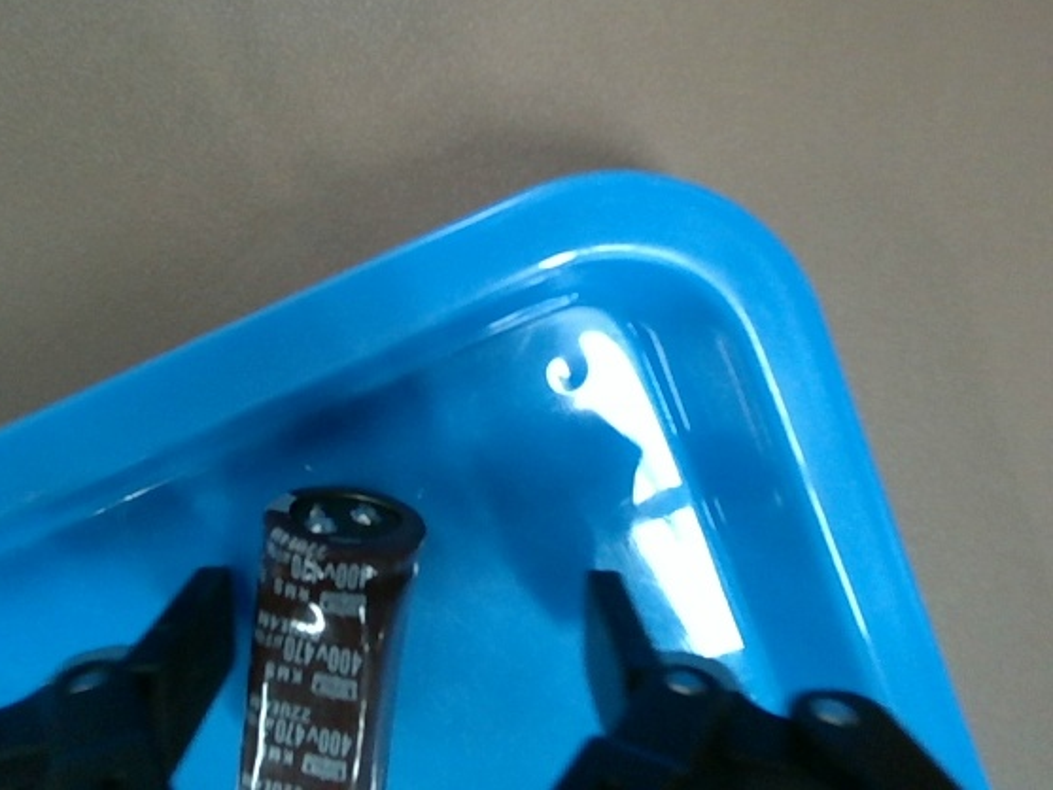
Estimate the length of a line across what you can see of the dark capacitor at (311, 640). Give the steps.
Real size ≈ 2.4 cm
Edge pixels: (254, 634), (388, 648)
Apparent size = √((388 − 254)² + (648 − 634)²) = 135 px
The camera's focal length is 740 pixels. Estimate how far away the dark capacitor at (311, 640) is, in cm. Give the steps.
Depth = focal length × real size / apparent size = 740 × 2.4 / 135 = 13.2 cm
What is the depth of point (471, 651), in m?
0.155
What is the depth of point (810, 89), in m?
0.141
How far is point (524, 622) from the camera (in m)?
0.154
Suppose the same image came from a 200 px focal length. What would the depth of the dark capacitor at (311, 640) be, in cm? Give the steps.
Depth = focal length × real size / apparent size = 200 × 2.4 / 135 = 3.6 cm
